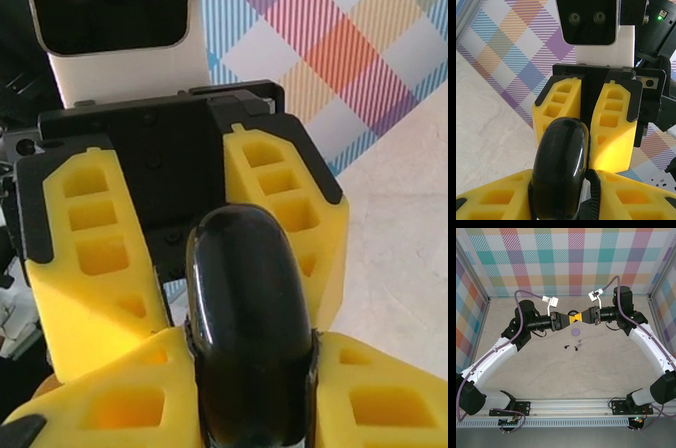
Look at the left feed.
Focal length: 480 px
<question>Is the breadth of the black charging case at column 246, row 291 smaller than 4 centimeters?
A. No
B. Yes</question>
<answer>B.</answer>
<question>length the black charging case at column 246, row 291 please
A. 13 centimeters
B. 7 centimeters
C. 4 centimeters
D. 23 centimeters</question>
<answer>C.</answer>
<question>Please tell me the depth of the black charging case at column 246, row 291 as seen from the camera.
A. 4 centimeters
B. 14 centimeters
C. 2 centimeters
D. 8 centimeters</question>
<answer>D.</answer>
